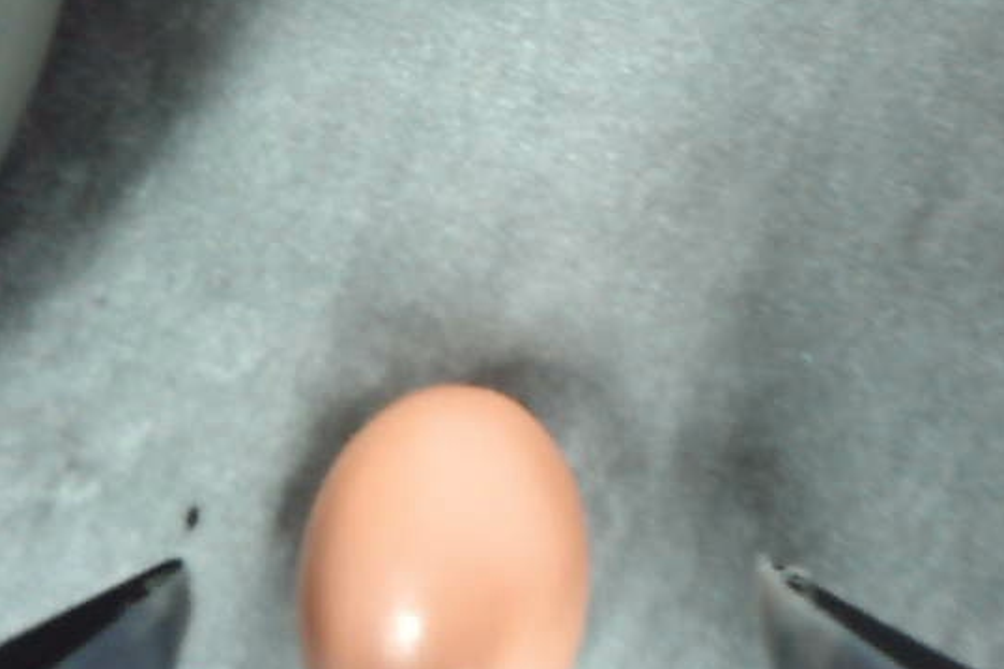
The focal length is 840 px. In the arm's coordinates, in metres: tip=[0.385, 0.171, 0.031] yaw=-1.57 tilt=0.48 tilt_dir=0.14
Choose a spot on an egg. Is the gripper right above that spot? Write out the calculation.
Egg: at (444, 587)
Going straight down, the gripper lands at: (489, 582)
Error right in the image ~ -0.004 m
Error up in the image ~ 0.001 m
Image right, in the arm's axes = (cos(yaw), sin(yaw)) = (cos(-1.57), sin(-1.57)) = (0.001, -1.000)
Image up, in the arm's axes = (-sin(yaw), cos(yaw)) = (1.000, 0.001)
Move = error right * image right + error up * image up = -0.004 * (0.001, -1.000) + 0.001 * (1.000, 0.001) = (0.001, 0.004) m
Goal = tip + move = (0.385, 0.171) + (0.001, 0.004) = (0.386, 0.175) m
Length of the move = sqrt(0.001**2 + 0.004**2) = 0.004 m
Lined up (within 0.02 m)? 0.004 < 0.02, so yes
